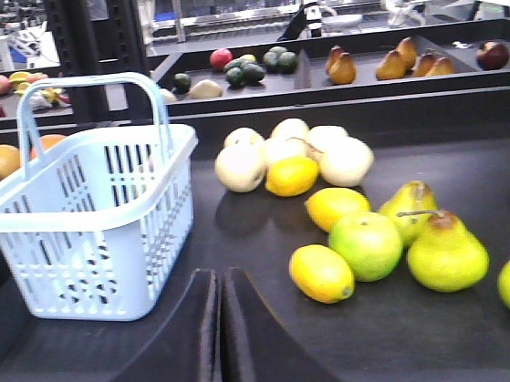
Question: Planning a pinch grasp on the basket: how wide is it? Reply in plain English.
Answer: The basket has a width of 22.9 cm.

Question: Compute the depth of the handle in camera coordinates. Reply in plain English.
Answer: Measured from the camera, the handle is 56.2 cm away.

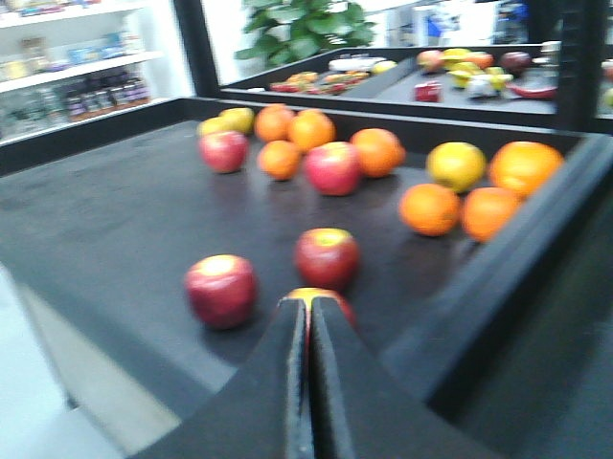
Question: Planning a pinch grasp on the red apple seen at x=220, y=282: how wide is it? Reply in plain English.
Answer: The red apple seen at x=220, y=282 has a width of 7.3 cm.

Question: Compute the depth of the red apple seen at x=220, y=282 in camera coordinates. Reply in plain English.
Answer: Measured from the camera, the red apple seen at x=220, y=282 is 50.4 cm away.

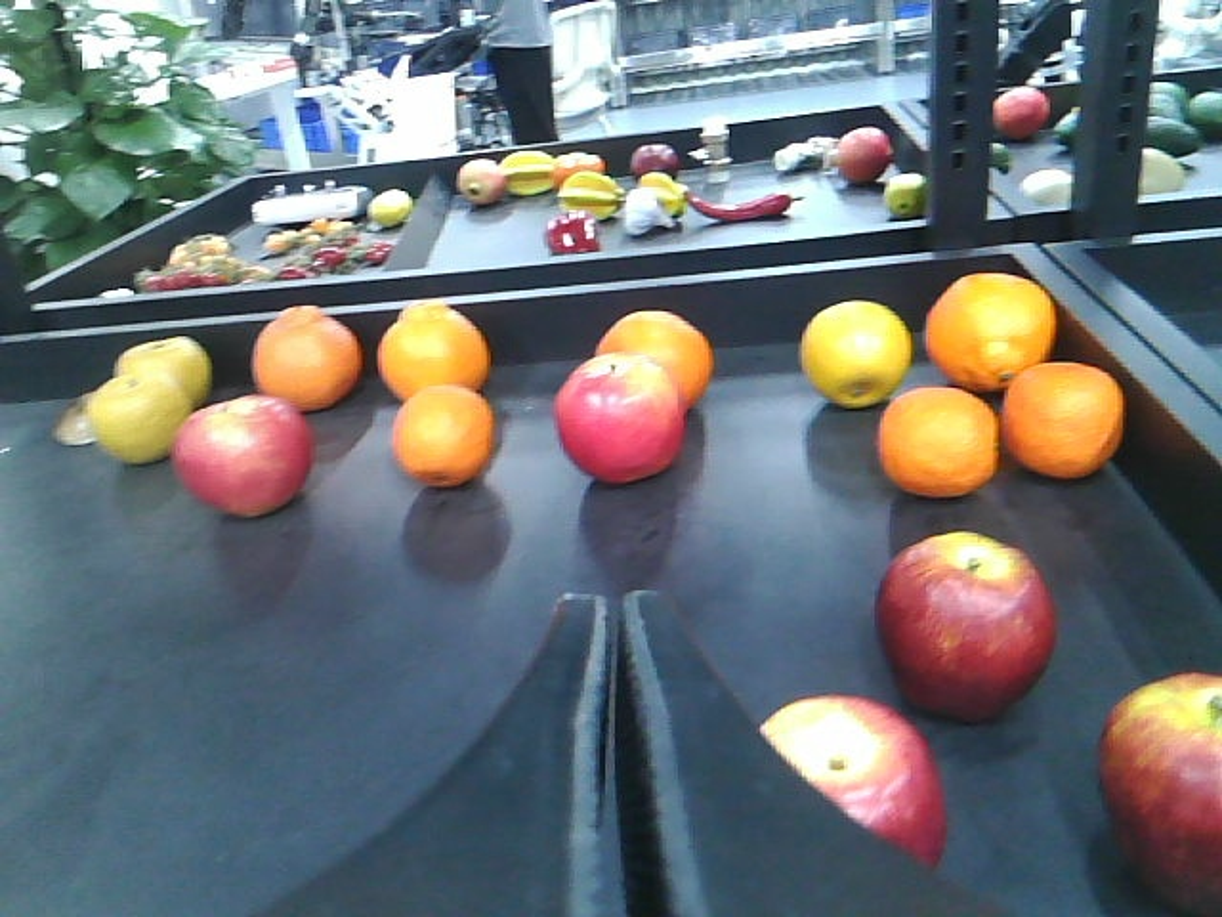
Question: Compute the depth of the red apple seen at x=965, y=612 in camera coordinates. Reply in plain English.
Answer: Measured from the camera, the red apple seen at x=965, y=612 is 41.6 cm away.

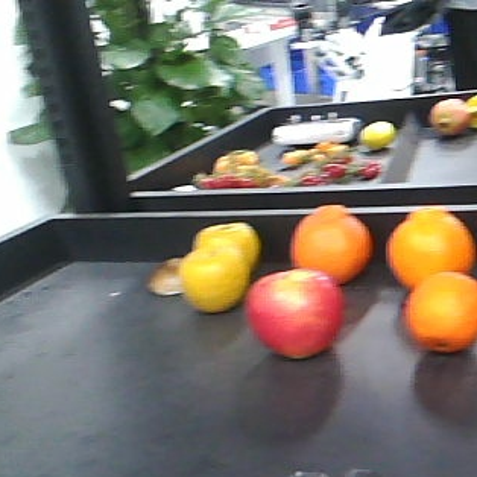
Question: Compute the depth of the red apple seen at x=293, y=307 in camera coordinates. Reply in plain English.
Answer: Measured from the camera, the red apple seen at x=293, y=307 is 72.1 cm away.

